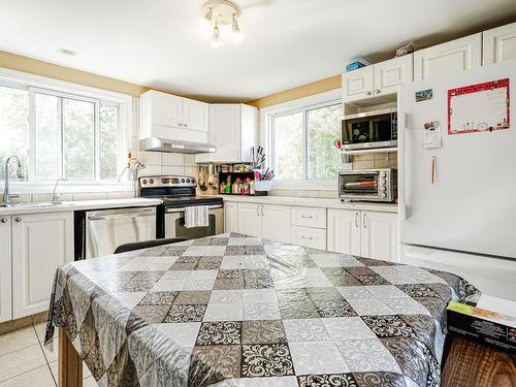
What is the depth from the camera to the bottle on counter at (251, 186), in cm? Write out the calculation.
Opposite edges: (250, 178), (251, 195)
Physical size parallel to the image plane: about 22.9 cm
Size in the image = sqrt((251 - 250)^2 + (195 - 178)^2) = 17 px
Focal length: about 280 px
Depth = focal length * physical size / size in the image = 280 * 22.9 / 17 = 377.2 cm
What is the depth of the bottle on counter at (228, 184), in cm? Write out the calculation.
Opposite edges: (228, 175), (228, 193)
Physical size parallel to the image plane: about 26.9 cm
Size in the image = 193 - 175 = 18 px
Depth = focal length * physical size / size in the image = 280 * 26.9 / 18 = 418.4 cm
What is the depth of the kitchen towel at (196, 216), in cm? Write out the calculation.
Opposite edges: (184, 216), (208, 216)
Physical size parallel to the image plane: about 28.6 cm
Size in the image = 208 - 184 = 24 px
Depth = focal length * physical size / size in the image = 280 * 28.6 / 24 = 333.7 cm
